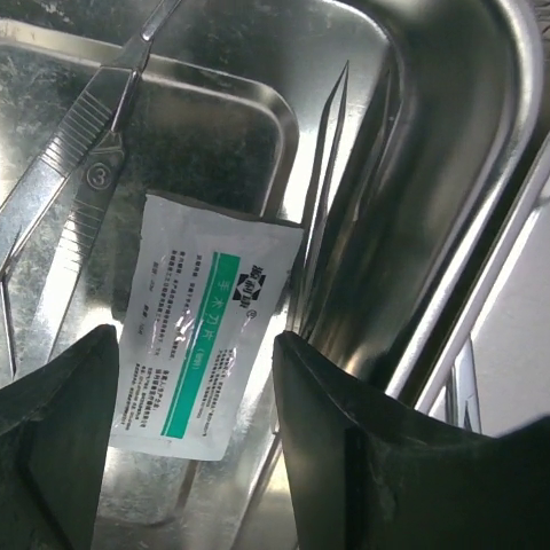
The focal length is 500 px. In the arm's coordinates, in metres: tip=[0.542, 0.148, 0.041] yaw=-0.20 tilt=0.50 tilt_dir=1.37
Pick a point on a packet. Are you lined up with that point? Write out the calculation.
Packet: at (212, 309)
Going straight down, the gripper lands at: (194, 321)
Offset right in the picture ≈ 0.006 m
Offset up in the picture ≈ 0.004 m
Picture right, in the arm's axes = (cos(yaw), sin(yaw)) = (cos(-0.20), sin(-0.20)) = (0.980, -0.199)
Picture up, in the arm's axes = (-sin(yaw), cos(yaw)) = (0.199, 0.980)
Move = offset right * picture right + offset up * picture up = 0.006 * (0.980, -0.199) + 0.004 * (0.199, 0.980) = (0.007, 0.003) m
Target = tip + move = (0.542, 0.148) + (0.007, 0.003) = (0.549, 0.151) m
Length of the move = sqrt(0.007^2 + 0.003^2) = 0.008 m
Lined up (within 0.02 m)? 0.008 < 0.02, so yes
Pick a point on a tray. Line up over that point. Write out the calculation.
Tray: at (476, 126)
Going straight down, the gripper lands at: (194, 321)
Offset right in the picture ≈ 0.060 m
Offset up in the picture ≈ 0.064 m
Picture right, in the arm's axes = (cos(yaw), sin(yaw)) = (cos(-0.20), sin(-0.20)) = (0.980, -0.199)
Picture up, in the arm's axes = (-sin(yaw), cos(yaw)) = (0.199, 0.980)
Move = offset right * picture right + offset up * picture up = 0.060 * (0.980, -0.199) + 0.064 * (0.199, 0.980) = (0.072, 0.051) m
Target = tip + move = (0.542, 0.148) + (0.072, 0.051) = (0.614, 0.199) m
Length of the move = sqrt(0.072^2 + 0.051^2) = 0.088 m
Already lined up (within 0.02 m)? 0.088 >= 0.02, so no
